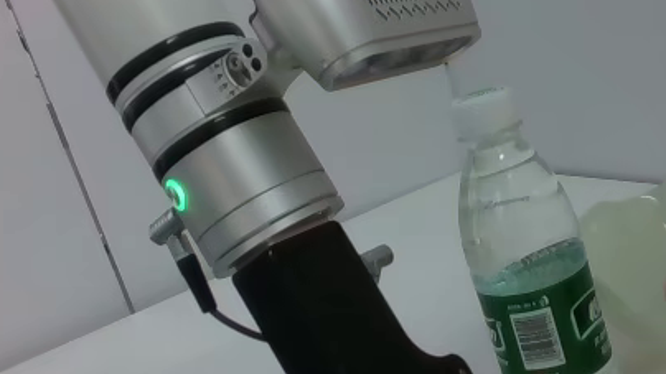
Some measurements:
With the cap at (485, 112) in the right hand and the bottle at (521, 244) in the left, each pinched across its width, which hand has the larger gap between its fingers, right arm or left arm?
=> left arm
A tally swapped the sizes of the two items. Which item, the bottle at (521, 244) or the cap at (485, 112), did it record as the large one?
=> the cap
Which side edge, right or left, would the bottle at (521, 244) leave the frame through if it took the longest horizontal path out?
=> left
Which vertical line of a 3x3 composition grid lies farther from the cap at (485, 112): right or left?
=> left
